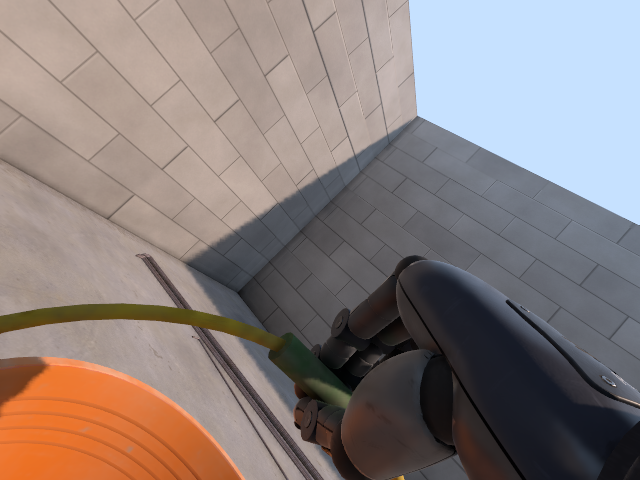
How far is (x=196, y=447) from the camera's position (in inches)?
11.60

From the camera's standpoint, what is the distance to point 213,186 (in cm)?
220.9

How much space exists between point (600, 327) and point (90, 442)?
274.1 centimetres

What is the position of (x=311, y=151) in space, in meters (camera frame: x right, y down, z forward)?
(-0.065, -0.681, 2.621)

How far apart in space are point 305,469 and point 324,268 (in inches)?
66.30

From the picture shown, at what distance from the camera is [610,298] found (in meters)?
2.199

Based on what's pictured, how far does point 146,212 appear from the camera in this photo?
2.002 metres

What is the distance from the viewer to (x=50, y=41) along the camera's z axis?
4.283 feet

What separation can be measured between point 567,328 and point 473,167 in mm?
1403

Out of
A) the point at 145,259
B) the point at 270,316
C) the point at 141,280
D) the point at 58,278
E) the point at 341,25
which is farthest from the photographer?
the point at 270,316

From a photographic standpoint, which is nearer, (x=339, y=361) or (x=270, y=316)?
(x=339, y=361)

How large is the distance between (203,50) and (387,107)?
1.704m

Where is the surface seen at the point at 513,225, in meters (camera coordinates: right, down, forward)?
(1.467, -0.110, 2.581)

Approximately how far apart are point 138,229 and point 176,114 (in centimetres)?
72.6

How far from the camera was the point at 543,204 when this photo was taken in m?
2.580

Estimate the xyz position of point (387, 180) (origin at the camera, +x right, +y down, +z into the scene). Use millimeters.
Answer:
(613, -540, 3092)

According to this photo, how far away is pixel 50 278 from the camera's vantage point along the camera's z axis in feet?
3.426

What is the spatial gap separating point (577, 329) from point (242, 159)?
2.424m

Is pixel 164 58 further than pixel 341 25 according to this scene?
No

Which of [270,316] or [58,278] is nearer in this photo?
[58,278]

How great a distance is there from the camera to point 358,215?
3029 mm

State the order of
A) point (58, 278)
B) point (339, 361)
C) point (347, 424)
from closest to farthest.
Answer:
1. point (347, 424)
2. point (339, 361)
3. point (58, 278)

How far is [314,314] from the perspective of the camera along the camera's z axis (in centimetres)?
276.1
